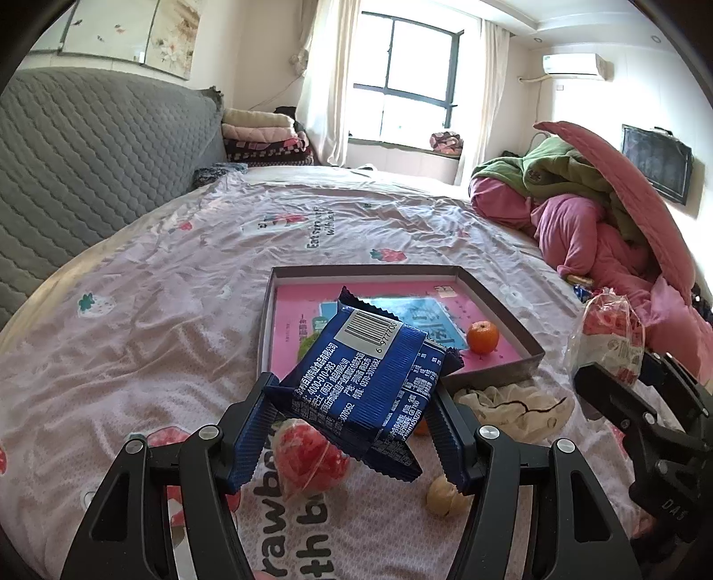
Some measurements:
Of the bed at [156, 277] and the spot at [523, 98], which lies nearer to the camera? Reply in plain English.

The closer one is the bed at [156, 277].

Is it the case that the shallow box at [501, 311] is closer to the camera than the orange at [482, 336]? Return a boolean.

false

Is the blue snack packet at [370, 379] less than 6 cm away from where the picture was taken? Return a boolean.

false

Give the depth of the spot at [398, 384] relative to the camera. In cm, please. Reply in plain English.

9.5 cm, roughly.

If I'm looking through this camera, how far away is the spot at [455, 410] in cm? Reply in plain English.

Roughly 8.8 cm.

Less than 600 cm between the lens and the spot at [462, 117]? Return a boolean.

true

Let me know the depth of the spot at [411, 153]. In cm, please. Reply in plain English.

Maybe 262.2 cm.

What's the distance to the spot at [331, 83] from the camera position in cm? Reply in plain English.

About 197.1 cm.

